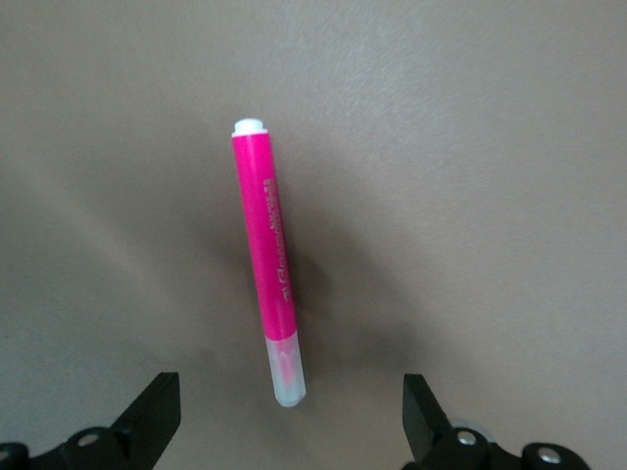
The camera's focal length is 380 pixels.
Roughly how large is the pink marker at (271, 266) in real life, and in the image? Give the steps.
Actual size ~ 13.6 cm
Edges: (247, 118), (294, 404)
Apparent size = sqrt((294 - 247)**2 + (404 - 118)**2) = 290 px
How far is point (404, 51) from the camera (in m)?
0.156
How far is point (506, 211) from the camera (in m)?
0.172
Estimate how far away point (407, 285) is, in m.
0.181
